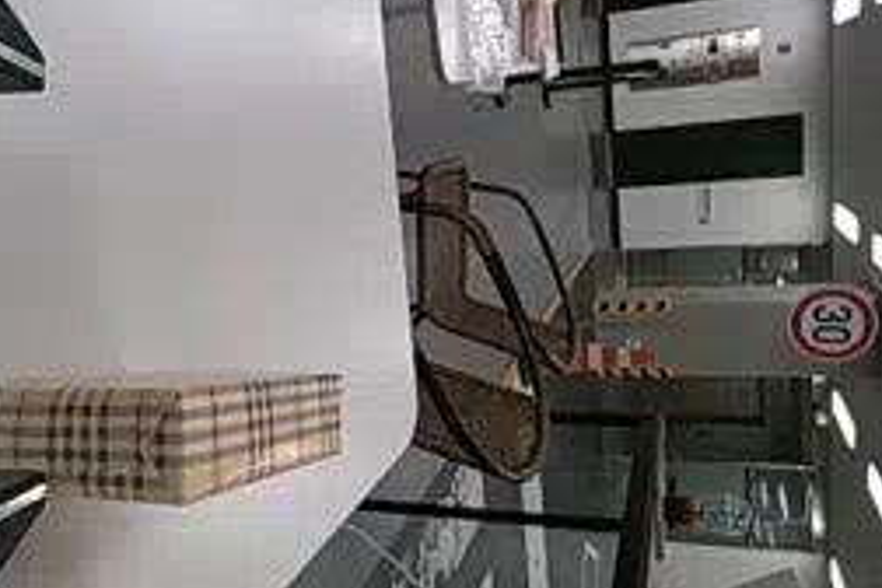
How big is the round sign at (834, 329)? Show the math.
Actual size ≈ 42.5 cm
Edge pixels: (834, 288), (834, 362)
Size in the image = 362 − 288 = 74 px
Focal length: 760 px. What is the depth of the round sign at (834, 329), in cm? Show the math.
Distance from the camera = focal length × actual size ÷ size in the image = 760 × 42.5 ÷ 74 = 436.5 cm
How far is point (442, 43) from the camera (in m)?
1.120
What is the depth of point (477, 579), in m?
3.667
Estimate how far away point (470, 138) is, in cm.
399.9
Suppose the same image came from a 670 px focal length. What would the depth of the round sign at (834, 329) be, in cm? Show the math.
Distance from the camera = focal length × actual size ÷ size in the image = 670 × 42.5 ÷ 74 = 384.8 cm
